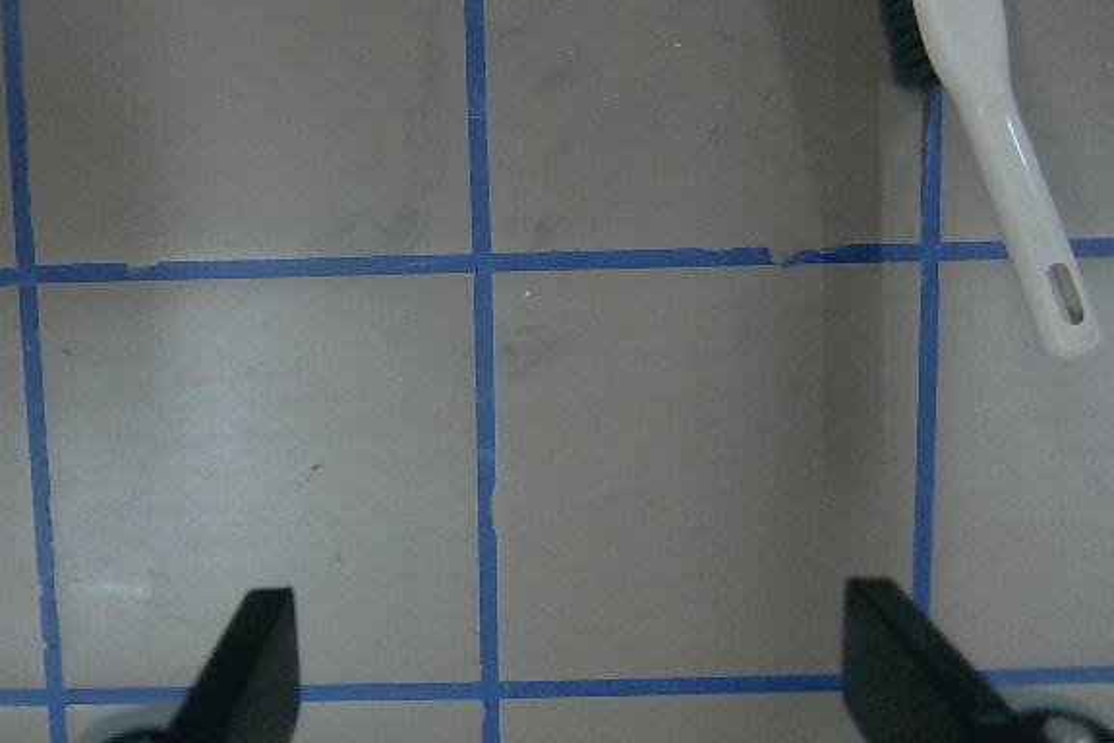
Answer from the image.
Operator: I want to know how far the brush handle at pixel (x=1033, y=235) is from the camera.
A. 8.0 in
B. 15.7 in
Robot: B
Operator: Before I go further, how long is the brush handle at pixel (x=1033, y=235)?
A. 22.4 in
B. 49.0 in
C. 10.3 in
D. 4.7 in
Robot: D
